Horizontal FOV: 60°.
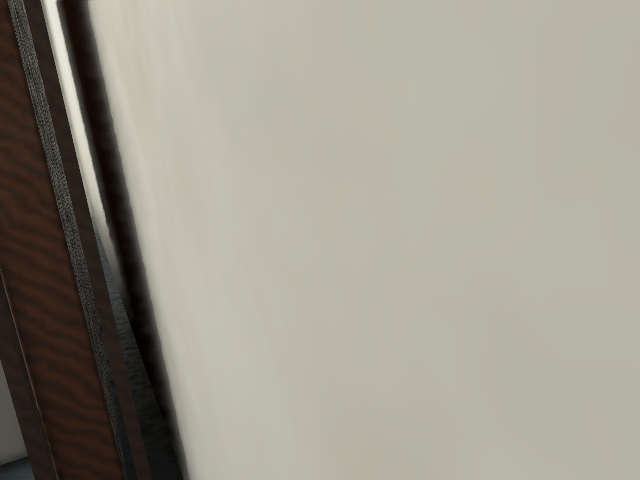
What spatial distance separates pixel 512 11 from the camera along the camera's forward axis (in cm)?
11.6

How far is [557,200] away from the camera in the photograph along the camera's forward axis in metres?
0.12

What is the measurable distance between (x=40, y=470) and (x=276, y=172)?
1.22 m

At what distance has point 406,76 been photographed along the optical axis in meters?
0.16

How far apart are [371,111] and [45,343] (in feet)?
4.16

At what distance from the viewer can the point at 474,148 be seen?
0.448ft

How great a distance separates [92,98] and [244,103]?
1.47 m

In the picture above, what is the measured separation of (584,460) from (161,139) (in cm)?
53.9

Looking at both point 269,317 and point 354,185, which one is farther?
point 269,317

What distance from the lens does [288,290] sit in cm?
29.8

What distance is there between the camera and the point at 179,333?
832mm

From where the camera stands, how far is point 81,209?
1.16 meters

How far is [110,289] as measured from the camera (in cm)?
359.1

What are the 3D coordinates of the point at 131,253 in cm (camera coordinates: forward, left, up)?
(148.4, 50.4, -3.6)

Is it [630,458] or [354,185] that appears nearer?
[630,458]

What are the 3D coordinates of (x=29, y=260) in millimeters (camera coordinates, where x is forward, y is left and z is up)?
(1204, 630, -44)

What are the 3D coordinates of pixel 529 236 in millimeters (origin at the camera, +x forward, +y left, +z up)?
(126, -48, 1)

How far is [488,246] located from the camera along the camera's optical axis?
140 millimetres

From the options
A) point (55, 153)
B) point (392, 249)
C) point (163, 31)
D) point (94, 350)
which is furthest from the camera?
point (55, 153)

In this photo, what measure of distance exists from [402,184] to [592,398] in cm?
8.0

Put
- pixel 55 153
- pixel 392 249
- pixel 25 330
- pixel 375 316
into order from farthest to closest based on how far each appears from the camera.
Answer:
pixel 55 153, pixel 25 330, pixel 375 316, pixel 392 249

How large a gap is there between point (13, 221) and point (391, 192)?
1.21m

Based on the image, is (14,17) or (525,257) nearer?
(525,257)
